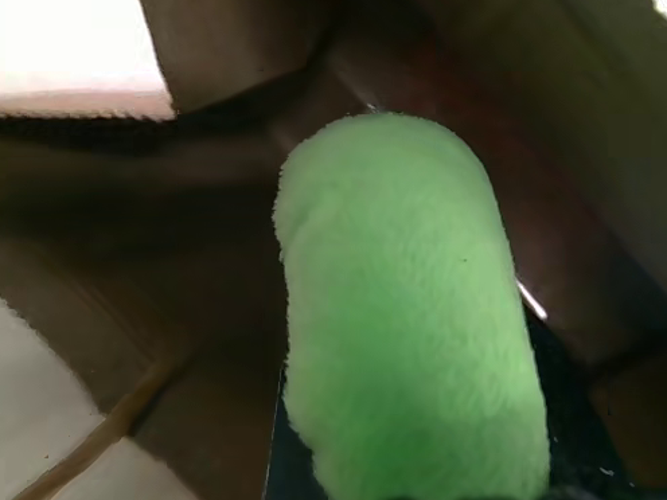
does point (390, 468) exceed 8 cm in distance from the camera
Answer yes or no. No.
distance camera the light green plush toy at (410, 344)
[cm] Approx. 5.3 cm.
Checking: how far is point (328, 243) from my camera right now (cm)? Approx. 5.7 cm.
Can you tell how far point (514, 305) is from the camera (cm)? Approx. 5.8 cm.
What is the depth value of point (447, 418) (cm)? Approx. 5.1 cm.
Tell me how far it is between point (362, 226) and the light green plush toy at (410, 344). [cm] Approx. 1.3 cm.
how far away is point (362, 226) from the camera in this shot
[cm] Approx. 5.6 cm.
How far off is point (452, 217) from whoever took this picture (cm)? Approx. 5.8 cm.
